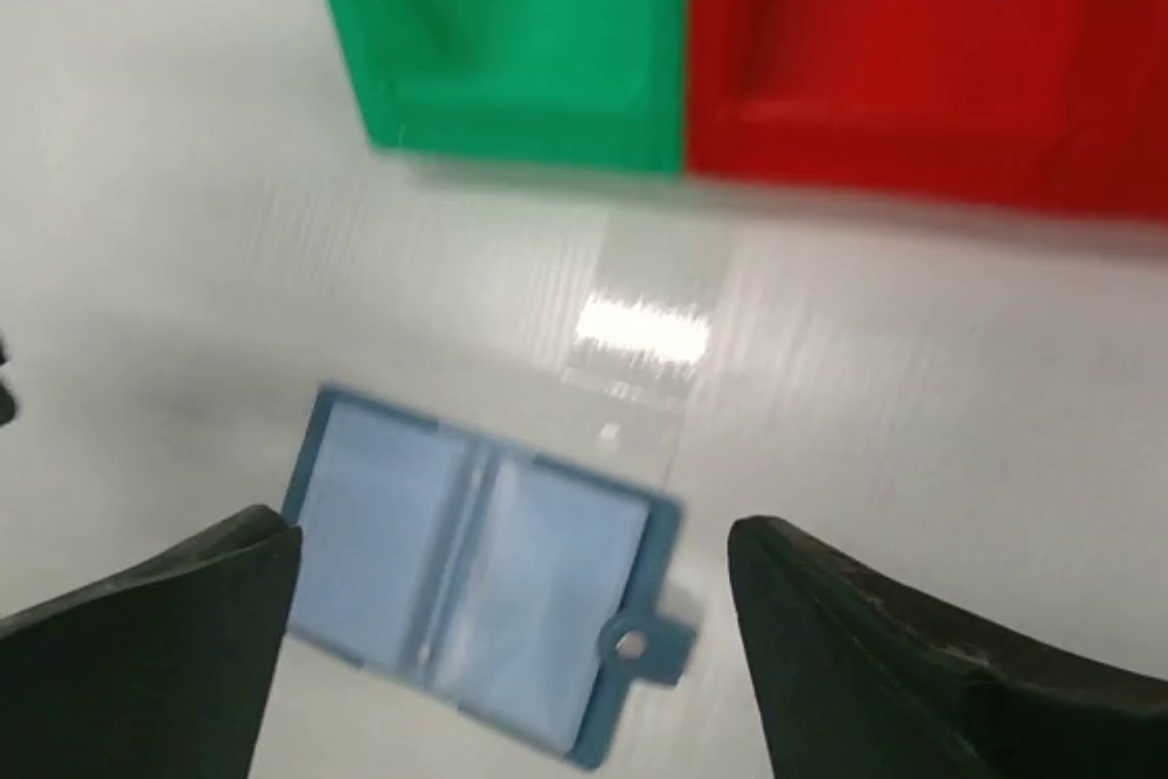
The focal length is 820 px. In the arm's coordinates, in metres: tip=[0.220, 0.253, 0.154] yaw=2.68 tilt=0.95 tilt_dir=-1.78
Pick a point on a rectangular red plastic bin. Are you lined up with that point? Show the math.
Rectangular red plastic bin: at (998, 71)
Spot straight below the gripper: (657, 498)
Offset right in the picture ~ 0.109 m
Offset up in the picture ~ 0.138 m
Picture right, in the arm's axes = (cos(yaw), sin(yaw)) = (cos(2.68), sin(2.68)) = (-0.895, 0.445)
Picture up, in the arm's axes = (-sin(yaw), cos(yaw)) = (-0.445, -0.895)
Move = offset right * picture right + offset up * picture up = 0.109 * (-0.895, 0.445) + 0.138 * (-0.445, -0.895) = (-0.159, -0.075) m
New position = tip + move = (0.220, 0.253) + (-0.159, -0.075) = (0.061, 0.178) m
Length of the move = sqrt((-0.159)**2 + (-0.075)**2) = 0.176 m
Lined up (within 0.02 m)? 0.176 >= 0.02, so no
